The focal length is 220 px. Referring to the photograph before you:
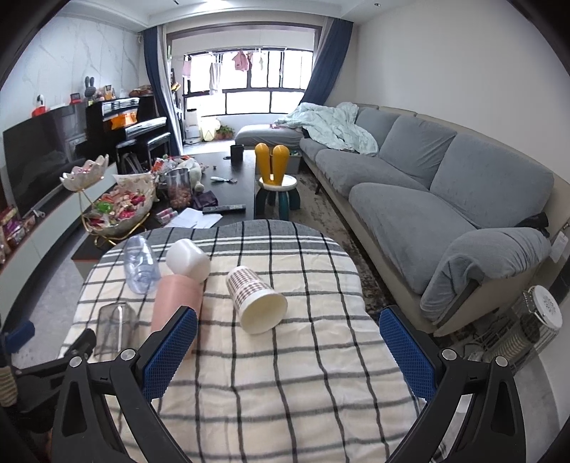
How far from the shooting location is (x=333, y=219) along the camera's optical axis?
1.543m

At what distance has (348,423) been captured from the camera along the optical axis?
0.195 meters

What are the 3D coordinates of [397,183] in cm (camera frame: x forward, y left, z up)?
(118.0, -66.0, 37.1)

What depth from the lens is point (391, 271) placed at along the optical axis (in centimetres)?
79.2

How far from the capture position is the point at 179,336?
0.085 m

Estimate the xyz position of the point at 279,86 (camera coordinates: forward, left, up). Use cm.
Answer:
(361.0, 18.2, 322.3)

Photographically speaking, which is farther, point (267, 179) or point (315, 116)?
point (315, 116)

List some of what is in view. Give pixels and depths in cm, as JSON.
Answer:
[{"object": "grey sofa", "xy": [445, 199], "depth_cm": 101.3}, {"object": "pink cup", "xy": [176, 297], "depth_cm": 26.8}, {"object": "cloth", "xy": [303, 392], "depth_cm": 23.3}, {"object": "dark coffee table", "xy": [231, 196], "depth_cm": 86.2}, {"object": "yellow-backed stool", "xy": [276, 189], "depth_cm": 136.2}, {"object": "checked cup", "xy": [257, 299], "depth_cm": 27.0}]

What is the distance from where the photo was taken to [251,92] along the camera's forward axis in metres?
3.644

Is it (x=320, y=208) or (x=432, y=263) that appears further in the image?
(x=320, y=208)

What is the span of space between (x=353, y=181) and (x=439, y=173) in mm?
596

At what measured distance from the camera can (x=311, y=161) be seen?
1.899 meters

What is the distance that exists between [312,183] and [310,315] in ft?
6.208

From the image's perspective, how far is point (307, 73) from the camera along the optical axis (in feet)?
11.472

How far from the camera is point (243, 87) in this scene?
350.5 centimetres

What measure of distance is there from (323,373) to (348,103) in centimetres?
292.6

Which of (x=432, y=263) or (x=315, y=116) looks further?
(x=315, y=116)

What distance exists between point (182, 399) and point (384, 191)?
1.070m
